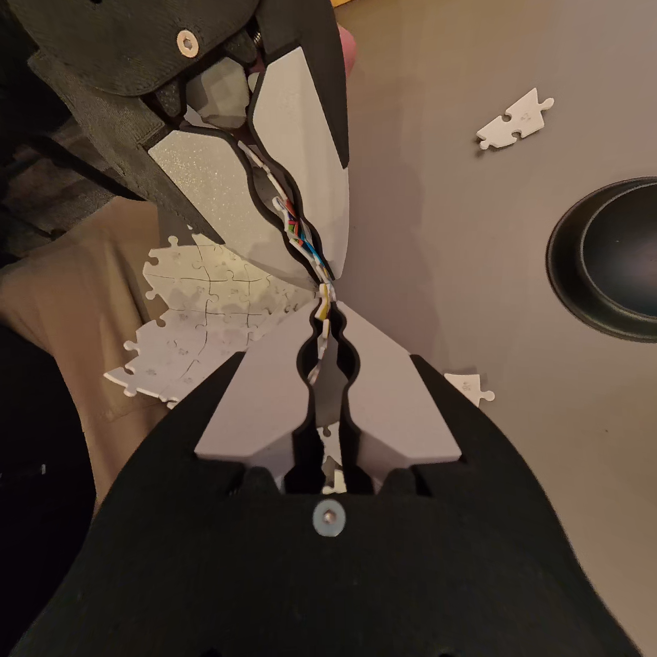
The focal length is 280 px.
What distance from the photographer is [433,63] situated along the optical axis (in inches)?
7.63

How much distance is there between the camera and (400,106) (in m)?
0.197

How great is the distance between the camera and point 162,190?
107 mm

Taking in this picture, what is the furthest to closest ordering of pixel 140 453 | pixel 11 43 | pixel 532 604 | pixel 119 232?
pixel 119 232 > pixel 11 43 > pixel 140 453 > pixel 532 604

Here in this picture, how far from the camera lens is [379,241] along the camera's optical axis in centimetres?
19.1

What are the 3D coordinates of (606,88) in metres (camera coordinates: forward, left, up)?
(0.164, -0.166, 0.143)

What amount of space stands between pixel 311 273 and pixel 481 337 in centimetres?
11.1

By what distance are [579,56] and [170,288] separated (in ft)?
0.972

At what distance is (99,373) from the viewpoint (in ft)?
0.791

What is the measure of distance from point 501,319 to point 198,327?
0.629 feet

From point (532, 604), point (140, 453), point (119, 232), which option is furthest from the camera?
point (119, 232)

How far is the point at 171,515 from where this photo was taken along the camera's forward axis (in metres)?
0.053

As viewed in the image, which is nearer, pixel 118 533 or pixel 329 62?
pixel 118 533

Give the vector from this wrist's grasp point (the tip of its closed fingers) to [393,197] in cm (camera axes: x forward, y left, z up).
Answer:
(3.9, -4.4, 7.6)

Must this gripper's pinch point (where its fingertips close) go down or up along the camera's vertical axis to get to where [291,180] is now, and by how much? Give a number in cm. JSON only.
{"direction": "up", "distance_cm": 4.7}

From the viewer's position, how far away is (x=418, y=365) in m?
0.090

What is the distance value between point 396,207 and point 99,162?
64.95 inches

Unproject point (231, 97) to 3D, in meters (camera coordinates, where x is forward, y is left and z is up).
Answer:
(0.109, 0.038, 0.092)

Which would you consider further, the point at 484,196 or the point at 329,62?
the point at 484,196

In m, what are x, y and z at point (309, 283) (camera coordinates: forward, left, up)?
(0.147, 0.010, 0.024)

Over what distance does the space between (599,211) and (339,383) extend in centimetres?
17.6

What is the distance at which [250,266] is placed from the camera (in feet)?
0.617

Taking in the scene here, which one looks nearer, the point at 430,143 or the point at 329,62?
the point at 329,62

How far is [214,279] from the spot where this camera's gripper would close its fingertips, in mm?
88

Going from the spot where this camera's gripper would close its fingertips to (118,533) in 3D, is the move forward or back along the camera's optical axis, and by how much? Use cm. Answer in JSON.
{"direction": "back", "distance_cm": 10.2}

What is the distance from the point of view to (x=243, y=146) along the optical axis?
0.392 ft

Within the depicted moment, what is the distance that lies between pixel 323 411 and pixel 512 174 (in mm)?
194
